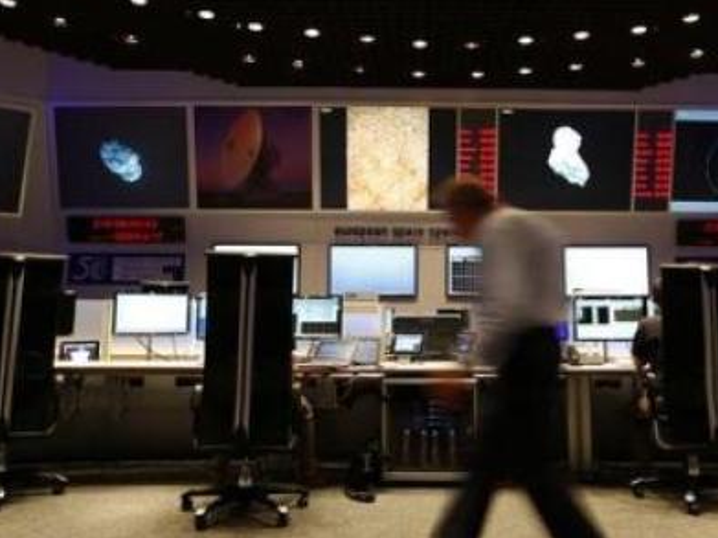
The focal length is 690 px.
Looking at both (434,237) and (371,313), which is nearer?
(371,313)

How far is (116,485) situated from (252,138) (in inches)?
139

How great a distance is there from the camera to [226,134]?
6.97 metres

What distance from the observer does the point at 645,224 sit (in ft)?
22.1

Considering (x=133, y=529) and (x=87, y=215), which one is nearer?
(x=133, y=529)

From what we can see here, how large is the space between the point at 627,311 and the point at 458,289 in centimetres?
199

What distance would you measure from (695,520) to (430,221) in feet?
12.6

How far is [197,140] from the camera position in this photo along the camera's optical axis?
22.9 feet

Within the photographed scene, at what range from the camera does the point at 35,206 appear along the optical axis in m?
7.09

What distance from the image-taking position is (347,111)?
687cm

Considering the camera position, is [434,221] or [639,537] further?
[434,221]

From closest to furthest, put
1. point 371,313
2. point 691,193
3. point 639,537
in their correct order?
point 639,537 → point 371,313 → point 691,193

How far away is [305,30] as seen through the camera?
19.0 ft

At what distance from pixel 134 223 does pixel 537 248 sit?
18.2 ft

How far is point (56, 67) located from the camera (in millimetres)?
7096

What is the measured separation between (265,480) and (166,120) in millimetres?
3814

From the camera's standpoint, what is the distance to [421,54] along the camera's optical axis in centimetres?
618

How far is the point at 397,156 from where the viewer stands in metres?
6.85

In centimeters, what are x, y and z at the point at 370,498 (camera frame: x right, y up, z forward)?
(8, -137, 421)

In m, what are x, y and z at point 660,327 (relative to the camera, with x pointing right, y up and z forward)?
(1.82, -0.36, 4.04)

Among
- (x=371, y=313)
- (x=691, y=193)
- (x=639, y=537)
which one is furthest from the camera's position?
(x=691, y=193)

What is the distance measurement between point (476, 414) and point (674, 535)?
1.62 meters

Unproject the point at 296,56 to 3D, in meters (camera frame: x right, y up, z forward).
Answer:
(-0.56, 1.97, 6.33)
